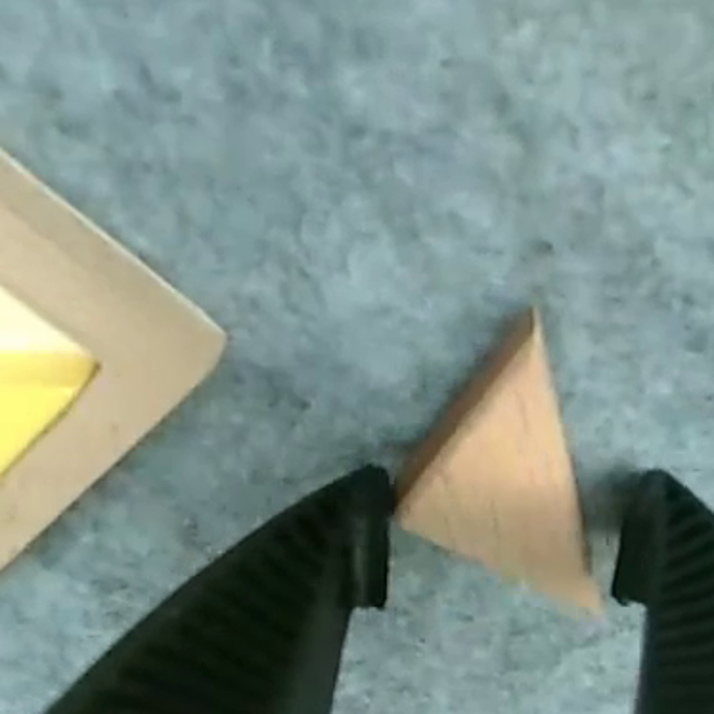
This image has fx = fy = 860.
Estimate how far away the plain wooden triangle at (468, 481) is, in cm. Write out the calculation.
True size ≈ 2.4 cm
Edge pixels: (396, 499), (571, 458)
Size in the image = √((571 - 396)² + (499 - 458)²) = 180 px
Depth = focal length · true size / size in the image = 860 · 2.4 / 180 = 11.5 cm
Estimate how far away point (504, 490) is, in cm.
11.0
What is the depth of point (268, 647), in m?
0.089
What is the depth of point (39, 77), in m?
0.095
